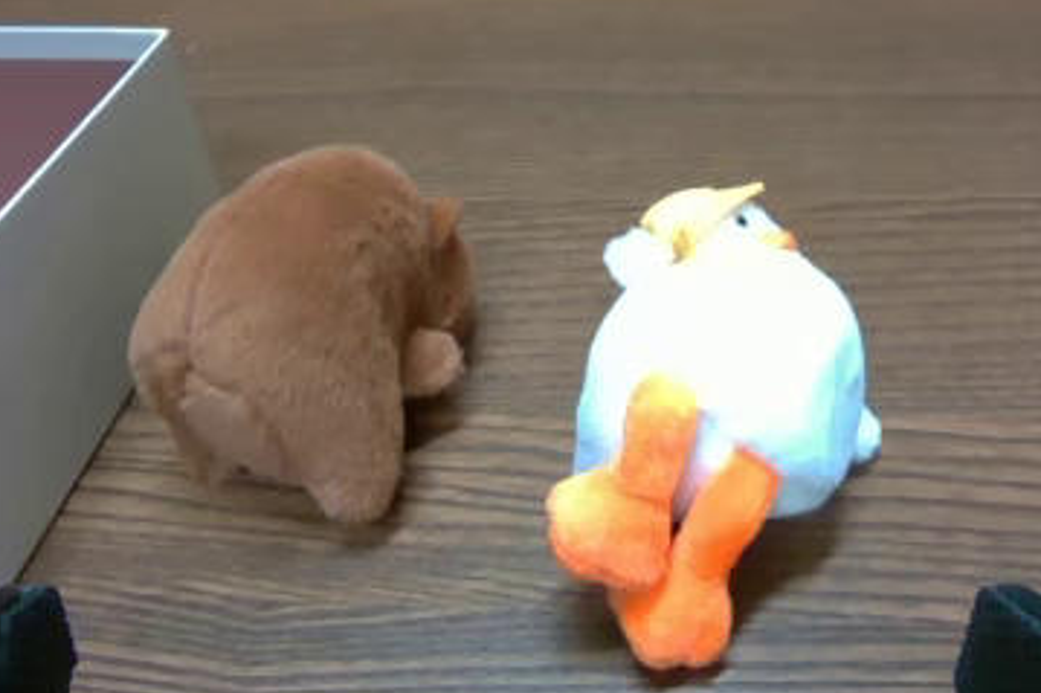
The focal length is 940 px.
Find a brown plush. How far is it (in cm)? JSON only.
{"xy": [308, 305], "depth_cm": 25.3}
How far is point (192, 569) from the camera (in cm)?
27.6
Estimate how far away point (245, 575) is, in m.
0.27
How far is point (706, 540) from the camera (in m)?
0.23
